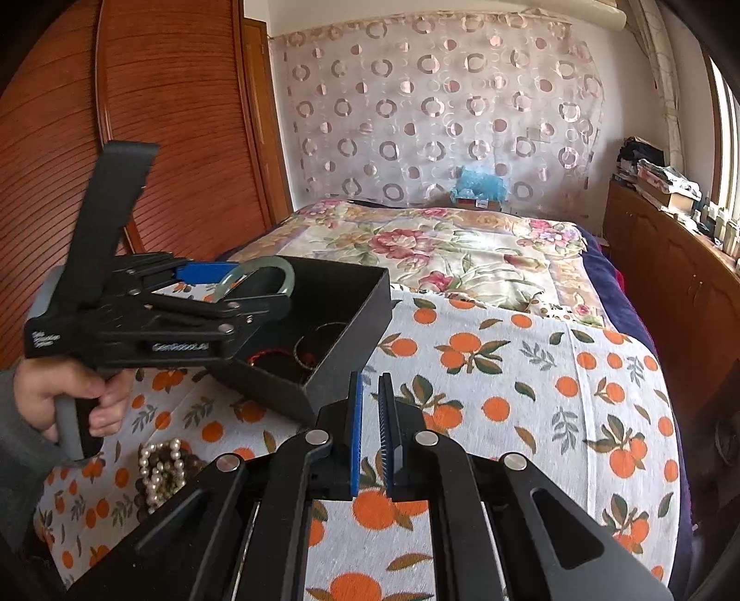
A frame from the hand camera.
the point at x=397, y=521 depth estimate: 13.2 centimeters
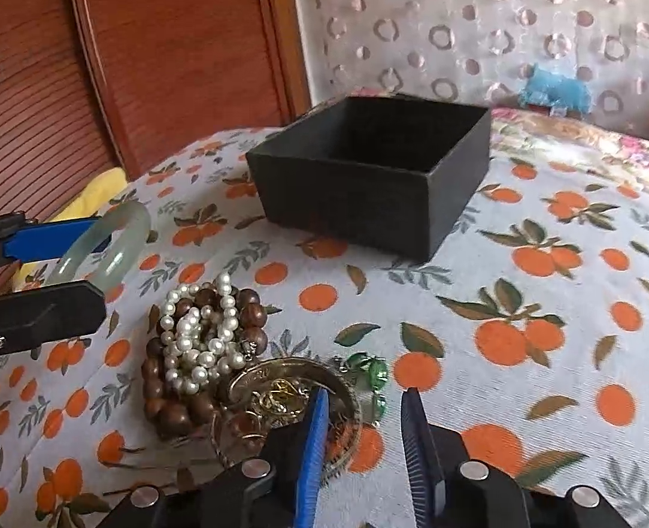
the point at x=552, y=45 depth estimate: 140.0 centimeters
